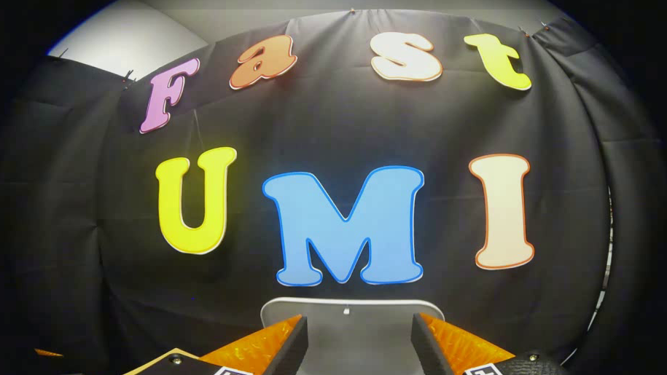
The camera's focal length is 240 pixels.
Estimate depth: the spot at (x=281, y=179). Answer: The depth is 49.6 cm.
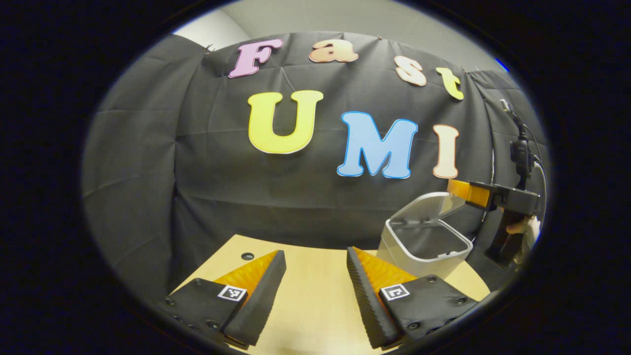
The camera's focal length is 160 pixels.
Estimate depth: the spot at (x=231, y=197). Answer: The depth is 73.7 cm.
